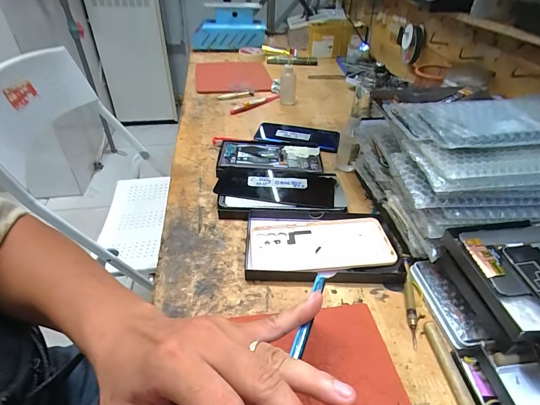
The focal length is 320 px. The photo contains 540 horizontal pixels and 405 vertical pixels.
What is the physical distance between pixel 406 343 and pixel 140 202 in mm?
777

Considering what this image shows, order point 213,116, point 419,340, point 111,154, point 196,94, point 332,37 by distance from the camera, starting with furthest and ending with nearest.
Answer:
point 111,154 → point 332,37 → point 196,94 → point 213,116 → point 419,340

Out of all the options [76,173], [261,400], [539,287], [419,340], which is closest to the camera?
[261,400]

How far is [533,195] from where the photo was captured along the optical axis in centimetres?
30.7

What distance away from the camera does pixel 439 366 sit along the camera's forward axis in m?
0.283

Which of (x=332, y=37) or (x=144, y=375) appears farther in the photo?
(x=332, y=37)

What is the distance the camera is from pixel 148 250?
0.772 m

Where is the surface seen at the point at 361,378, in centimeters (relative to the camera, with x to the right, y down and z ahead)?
(7.7, 14.8, 27.1)

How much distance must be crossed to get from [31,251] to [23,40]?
1.112 metres

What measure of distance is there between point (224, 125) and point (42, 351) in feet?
1.506

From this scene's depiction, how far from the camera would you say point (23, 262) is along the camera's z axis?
30.3cm

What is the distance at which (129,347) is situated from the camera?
0.207 metres

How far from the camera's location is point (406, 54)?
2.484ft

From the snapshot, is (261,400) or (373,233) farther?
(373,233)

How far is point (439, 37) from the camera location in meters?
0.624

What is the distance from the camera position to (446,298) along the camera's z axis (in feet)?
1.050

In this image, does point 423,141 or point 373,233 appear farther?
point 373,233

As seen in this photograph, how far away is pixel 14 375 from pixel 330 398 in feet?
0.885

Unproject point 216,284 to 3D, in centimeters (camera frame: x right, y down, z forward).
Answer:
(-5.8, 8.8, 34.7)

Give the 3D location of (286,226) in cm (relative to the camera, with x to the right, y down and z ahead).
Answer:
(2.1, 3.0, 41.1)

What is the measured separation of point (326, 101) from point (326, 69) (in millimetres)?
176

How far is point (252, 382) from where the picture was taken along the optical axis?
172 mm

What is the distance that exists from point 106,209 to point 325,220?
1271mm
